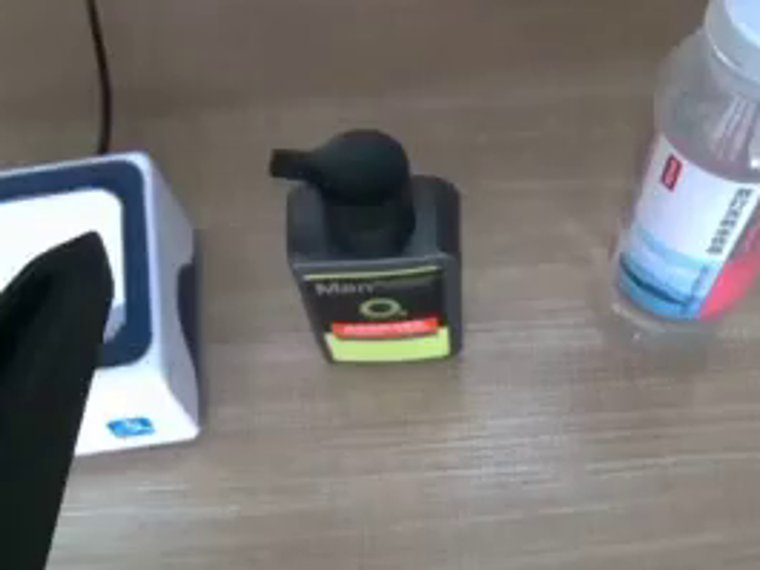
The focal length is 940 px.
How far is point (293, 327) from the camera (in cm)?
44.0
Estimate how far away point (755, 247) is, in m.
0.343
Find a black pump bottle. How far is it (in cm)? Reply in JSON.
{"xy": [374, 267], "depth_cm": 33.8}
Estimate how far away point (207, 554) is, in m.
0.395
